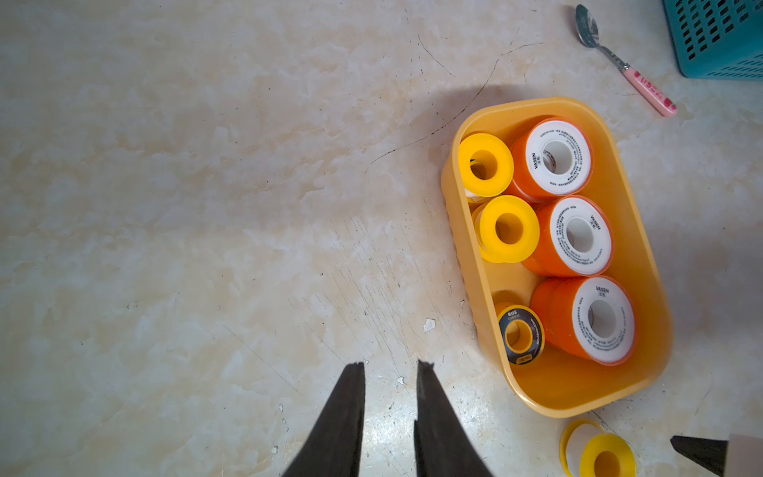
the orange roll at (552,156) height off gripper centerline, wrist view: 31 mm up.
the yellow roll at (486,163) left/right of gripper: Right.
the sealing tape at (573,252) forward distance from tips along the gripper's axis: 138 mm.
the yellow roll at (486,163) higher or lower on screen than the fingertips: Higher.
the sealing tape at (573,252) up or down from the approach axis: Down.
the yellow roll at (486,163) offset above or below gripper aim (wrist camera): 26 mm up.
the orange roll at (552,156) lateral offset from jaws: 164 mm right.
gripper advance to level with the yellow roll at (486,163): 196 mm.
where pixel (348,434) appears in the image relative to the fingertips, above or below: Below.
